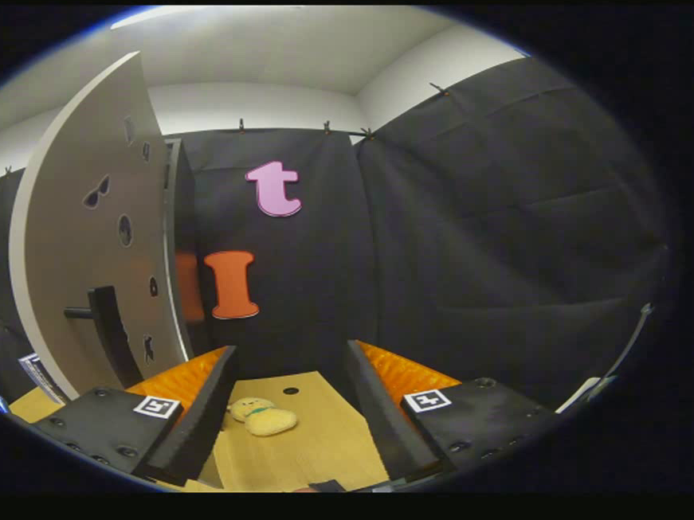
Tell me the distance from the viewpoint to the point at [318, 334].

102.4 centimetres

Which is closer: the light wooden tabletop near [323, 448], the point at [205, 85]?

the light wooden tabletop near [323, 448]

Looking at this photo, what's the depth of the small pale yellow plush toy near [261, 416]?

57.2 centimetres

What's the distance to the point at [327, 326] from the camera position?

103.9 centimetres

